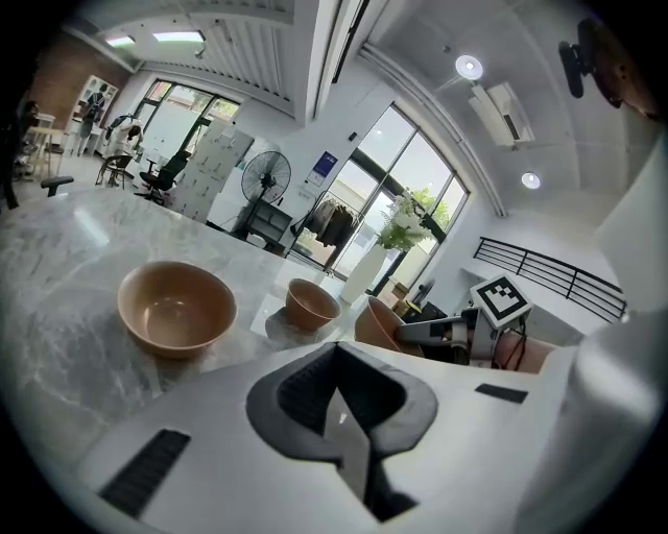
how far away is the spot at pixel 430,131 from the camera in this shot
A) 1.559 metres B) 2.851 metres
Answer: B) 2.851 metres
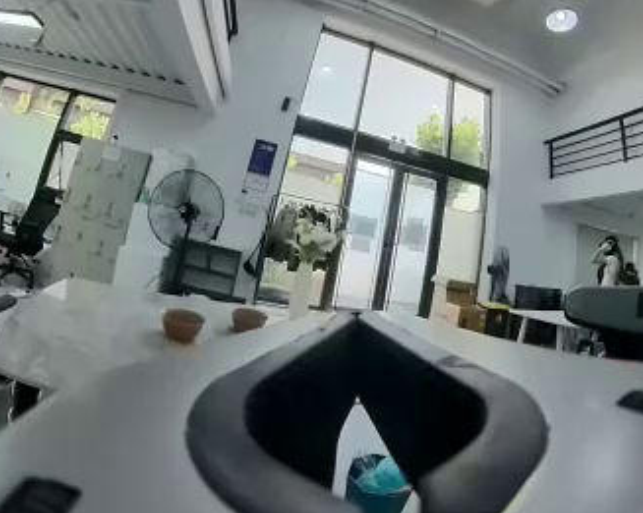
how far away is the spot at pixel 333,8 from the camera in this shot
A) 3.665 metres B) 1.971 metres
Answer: A) 3.665 metres
